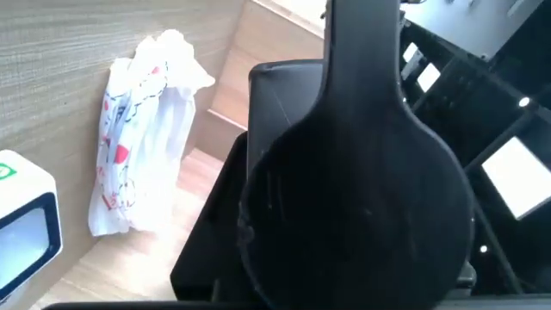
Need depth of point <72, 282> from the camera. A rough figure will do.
That's 48 cm.
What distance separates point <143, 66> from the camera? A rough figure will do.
36 cm or so.
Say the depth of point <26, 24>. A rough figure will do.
Its depth is about 23 cm.
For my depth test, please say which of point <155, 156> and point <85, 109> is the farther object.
Point <155, 156> lies farther out.
